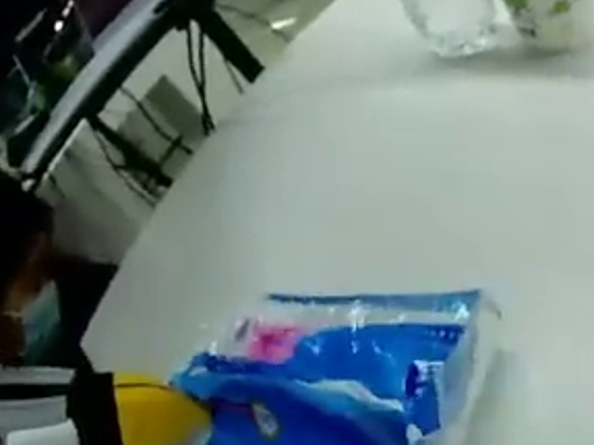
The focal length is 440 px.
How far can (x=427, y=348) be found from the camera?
12.2 cm

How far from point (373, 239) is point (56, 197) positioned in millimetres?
1358

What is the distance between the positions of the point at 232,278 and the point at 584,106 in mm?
230

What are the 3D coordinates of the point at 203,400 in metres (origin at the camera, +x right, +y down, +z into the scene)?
(-0.043, 0.073, 0.175)

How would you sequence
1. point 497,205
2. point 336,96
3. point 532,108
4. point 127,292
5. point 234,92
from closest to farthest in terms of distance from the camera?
point 497,205
point 532,108
point 336,96
point 127,292
point 234,92

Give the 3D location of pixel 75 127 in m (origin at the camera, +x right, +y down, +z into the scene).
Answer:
(-0.212, -0.094, 0.372)

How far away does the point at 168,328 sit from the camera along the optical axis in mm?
297

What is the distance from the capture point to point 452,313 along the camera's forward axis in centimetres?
12.9

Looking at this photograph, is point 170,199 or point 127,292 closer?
point 127,292

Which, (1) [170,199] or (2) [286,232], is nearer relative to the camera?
(2) [286,232]

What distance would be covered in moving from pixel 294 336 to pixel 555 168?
0.141m

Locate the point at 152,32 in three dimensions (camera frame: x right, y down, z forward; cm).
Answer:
(-15.5, -19.3, 40.3)

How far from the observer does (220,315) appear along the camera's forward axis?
265 millimetres

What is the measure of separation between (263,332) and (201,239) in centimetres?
16.0

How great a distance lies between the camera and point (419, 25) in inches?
11.27

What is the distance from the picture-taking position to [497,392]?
0.137m

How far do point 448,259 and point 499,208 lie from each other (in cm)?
3.5

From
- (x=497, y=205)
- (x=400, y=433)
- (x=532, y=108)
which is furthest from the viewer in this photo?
(x=532, y=108)

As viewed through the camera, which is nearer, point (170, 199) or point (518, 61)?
point (518, 61)

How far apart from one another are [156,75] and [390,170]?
1651mm

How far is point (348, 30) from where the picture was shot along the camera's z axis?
17.15 inches

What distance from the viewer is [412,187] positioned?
0.748 ft

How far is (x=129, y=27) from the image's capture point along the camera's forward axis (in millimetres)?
452
